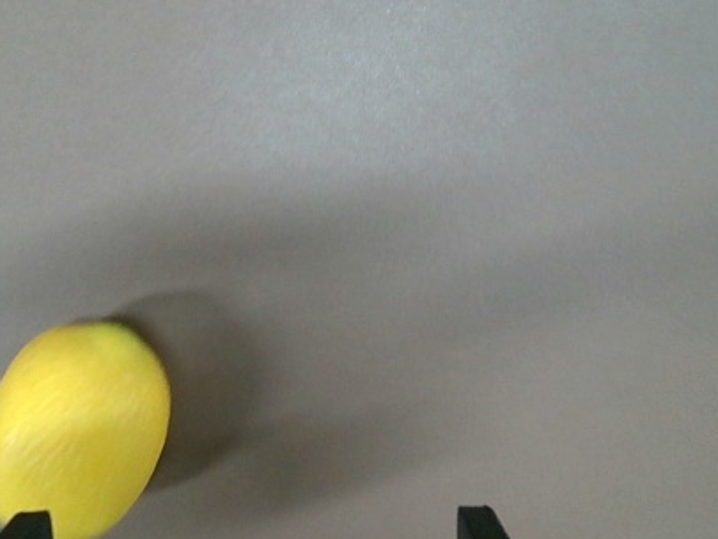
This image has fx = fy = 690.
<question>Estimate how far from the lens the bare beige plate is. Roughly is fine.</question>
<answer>The camera can't see the bare beige plate from here.</answer>
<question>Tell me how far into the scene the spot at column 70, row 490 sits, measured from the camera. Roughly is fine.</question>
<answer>I'd say 220 millimetres.</answer>
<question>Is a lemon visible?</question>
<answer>yes</answer>
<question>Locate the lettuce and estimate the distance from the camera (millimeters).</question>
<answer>I don't see the lettuce anywhere in the frame.</answer>
